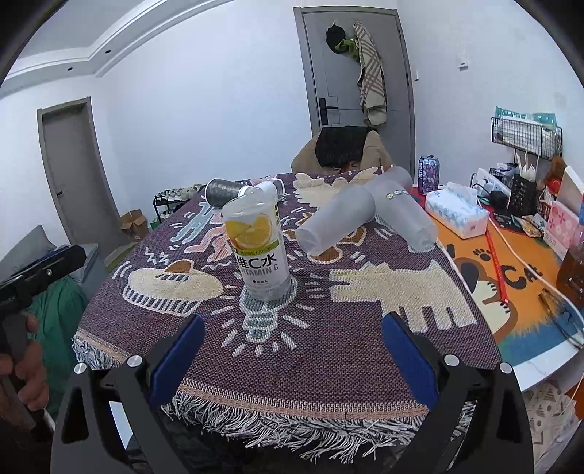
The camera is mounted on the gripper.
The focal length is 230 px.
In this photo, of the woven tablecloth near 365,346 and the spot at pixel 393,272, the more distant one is the spot at pixel 393,272.
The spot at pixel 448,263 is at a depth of 29 centimetres.
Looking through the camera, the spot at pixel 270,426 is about 15 centimetres away.
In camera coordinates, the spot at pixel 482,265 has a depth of 29 centimetres.
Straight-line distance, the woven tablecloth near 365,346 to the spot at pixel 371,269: 13 centimetres.
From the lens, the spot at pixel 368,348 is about 21 centimetres away.
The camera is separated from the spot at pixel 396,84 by 132 centimetres.
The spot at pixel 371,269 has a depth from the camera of 32 centimetres.
